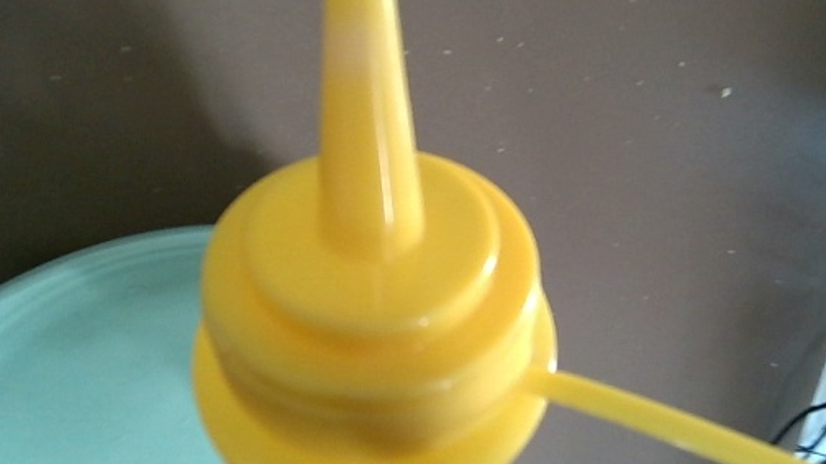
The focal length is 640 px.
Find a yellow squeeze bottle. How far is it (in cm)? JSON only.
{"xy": [374, 350], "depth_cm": 13.0}
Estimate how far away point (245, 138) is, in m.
0.194
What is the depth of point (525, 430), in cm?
15.3
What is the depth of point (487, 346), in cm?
13.9
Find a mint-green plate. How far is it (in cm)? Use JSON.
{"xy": [61, 445], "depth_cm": 21.6}
